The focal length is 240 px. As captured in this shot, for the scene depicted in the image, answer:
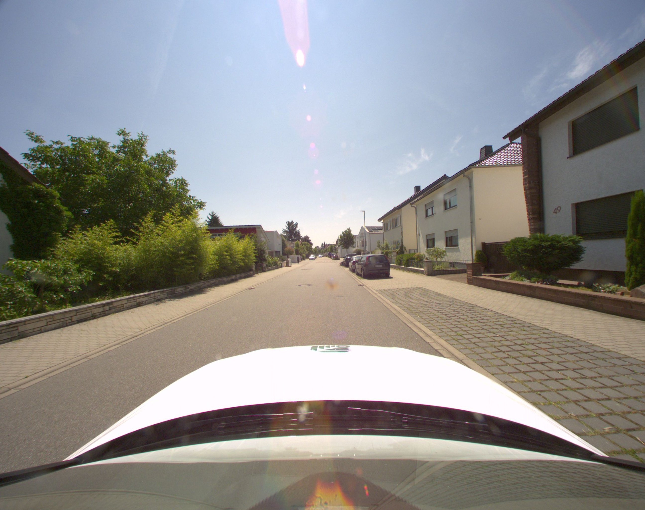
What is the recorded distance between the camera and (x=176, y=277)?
11.0 meters

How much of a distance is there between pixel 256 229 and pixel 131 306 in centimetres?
3072

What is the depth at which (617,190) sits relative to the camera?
24.2 feet

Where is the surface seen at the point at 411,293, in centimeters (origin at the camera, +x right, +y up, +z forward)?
(325, -151, 925)

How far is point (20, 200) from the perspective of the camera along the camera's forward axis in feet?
28.6

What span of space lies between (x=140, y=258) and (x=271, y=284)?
21.1ft

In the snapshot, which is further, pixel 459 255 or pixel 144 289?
pixel 459 255

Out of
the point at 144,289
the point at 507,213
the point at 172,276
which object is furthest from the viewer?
the point at 507,213

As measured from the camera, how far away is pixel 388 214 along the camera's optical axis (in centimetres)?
3530

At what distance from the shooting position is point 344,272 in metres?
22.6

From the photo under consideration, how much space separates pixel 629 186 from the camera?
279 inches

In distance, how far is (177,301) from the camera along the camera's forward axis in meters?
8.96

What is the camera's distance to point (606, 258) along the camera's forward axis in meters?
7.75

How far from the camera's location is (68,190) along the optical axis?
1305cm

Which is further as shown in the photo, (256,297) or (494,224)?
(494,224)

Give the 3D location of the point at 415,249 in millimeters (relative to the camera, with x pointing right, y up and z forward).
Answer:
(10417, 467, 28503)

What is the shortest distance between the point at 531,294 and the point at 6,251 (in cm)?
1722

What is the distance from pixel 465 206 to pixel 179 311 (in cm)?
1660

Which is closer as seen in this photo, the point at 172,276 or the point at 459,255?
the point at 172,276

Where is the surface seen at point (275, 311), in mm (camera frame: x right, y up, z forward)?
(-1486, -1640, 6960)

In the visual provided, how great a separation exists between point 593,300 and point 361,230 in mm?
74031

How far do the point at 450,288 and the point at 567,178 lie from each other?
5.71 meters

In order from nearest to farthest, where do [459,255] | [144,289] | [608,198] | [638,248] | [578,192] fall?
[638,248]
[608,198]
[578,192]
[144,289]
[459,255]
